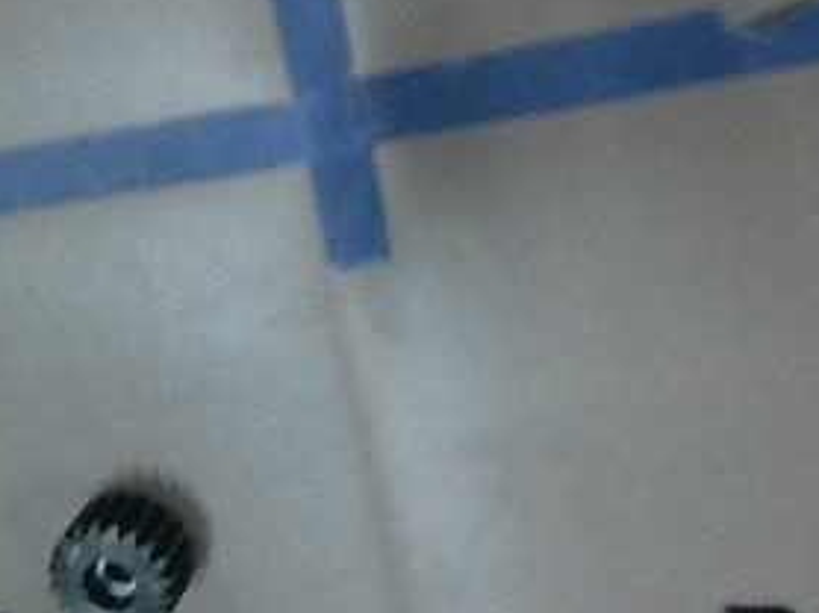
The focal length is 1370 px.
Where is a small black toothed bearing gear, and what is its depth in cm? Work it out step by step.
Pixel: (125, 552)
Edge pixels: (71, 528), (171, 606)
Span in the image = sqrt((171 - 71)^2 + (606 - 528)^2) = 127 px
Real span: about 2.0 cm
Depth = focal length * real span / span in the image = 1370 * 2.0 / 127 = 21.6 cm
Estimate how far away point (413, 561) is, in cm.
21.7
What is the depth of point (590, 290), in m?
0.197
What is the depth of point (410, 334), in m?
0.206
